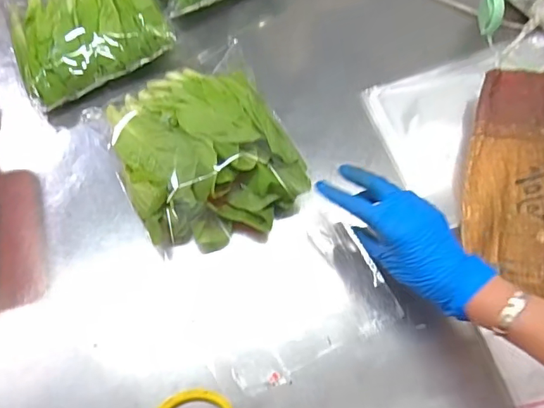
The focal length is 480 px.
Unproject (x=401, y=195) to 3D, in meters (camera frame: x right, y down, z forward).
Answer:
(0.120, -0.008, 0.479)

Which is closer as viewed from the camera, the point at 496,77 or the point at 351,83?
the point at 496,77

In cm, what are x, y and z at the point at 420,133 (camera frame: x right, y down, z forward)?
(17.7, -8.5, 61.3)

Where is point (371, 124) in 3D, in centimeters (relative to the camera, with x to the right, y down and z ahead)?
(12.0, -9.8, 61.8)

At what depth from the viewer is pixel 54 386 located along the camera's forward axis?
473 millimetres

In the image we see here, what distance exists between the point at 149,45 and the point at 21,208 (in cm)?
25.6

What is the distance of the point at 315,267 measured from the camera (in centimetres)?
57.0

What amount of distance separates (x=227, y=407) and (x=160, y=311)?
0.12 metres

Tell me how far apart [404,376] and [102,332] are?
31.4cm

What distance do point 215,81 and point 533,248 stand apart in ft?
1.26

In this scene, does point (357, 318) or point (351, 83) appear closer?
point (357, 318)

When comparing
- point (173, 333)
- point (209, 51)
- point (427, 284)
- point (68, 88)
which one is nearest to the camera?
point (427, 284)

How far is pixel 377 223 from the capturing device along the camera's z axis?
460 millimetres

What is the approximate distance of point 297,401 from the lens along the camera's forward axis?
486mm

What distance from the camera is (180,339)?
51.1 cm

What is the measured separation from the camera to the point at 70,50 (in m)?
0.57

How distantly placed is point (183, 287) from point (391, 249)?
228mm

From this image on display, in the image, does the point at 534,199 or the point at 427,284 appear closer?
the point at 427,284

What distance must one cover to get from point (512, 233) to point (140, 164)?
40.0cm

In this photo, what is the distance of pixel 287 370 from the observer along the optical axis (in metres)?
0.50

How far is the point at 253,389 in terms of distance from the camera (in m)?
0.49

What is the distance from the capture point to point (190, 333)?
1.693ft

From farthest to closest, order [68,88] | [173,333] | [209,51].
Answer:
[209,51] → [68,88] → [173,333]
